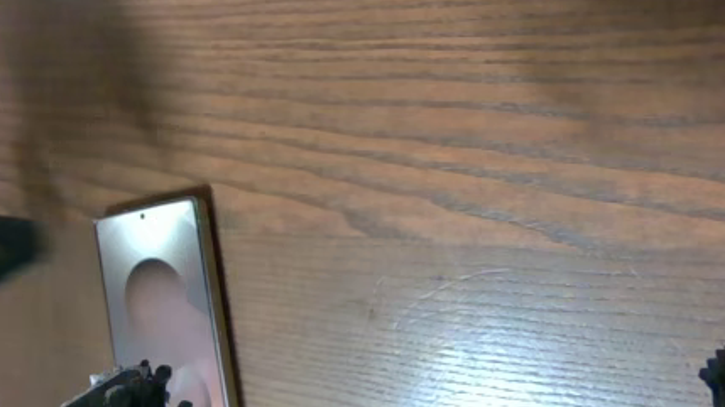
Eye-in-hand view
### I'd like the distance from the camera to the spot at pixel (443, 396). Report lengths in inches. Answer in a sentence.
The spot at pixel (443, 396) sits about 9.7 in away.

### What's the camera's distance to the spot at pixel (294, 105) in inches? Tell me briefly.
Looks like 11.0 in.

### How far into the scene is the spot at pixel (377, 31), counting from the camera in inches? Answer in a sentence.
The camera is 10.1 in from the spot at pixel (377, 31).

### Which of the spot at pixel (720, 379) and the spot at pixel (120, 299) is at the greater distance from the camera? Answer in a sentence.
The spot at pixel (120, 299) is further away.

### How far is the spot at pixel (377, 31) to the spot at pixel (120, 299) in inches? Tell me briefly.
roughly 8.1 in

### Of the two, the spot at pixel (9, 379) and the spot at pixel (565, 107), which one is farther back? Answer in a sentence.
That would be the spot at pixel (9, 379).

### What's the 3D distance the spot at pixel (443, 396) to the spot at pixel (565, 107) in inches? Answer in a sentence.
The distance is about 5.5 in.

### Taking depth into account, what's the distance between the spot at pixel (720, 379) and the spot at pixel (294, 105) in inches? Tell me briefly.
Roughly 9.0 in in a straight line.

